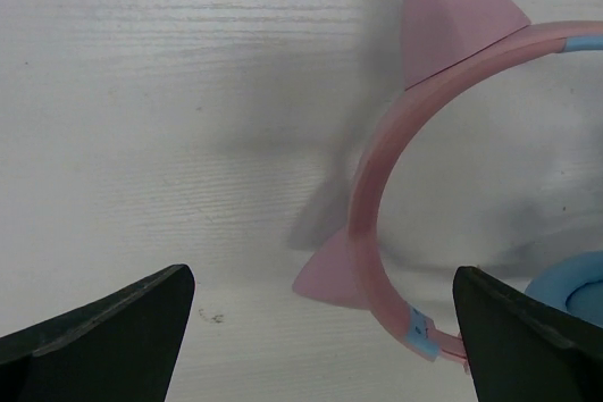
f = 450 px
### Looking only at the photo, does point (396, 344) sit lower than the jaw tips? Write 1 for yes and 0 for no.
1

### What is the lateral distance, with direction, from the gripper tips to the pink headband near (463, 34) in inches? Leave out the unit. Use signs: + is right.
+1.9

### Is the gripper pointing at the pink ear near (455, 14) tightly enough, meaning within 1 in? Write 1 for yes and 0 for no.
0

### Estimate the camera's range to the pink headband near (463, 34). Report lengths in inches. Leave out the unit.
6.2

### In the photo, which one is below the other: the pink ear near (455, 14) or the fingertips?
the fingertips

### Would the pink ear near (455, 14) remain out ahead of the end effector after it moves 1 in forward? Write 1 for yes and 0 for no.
1

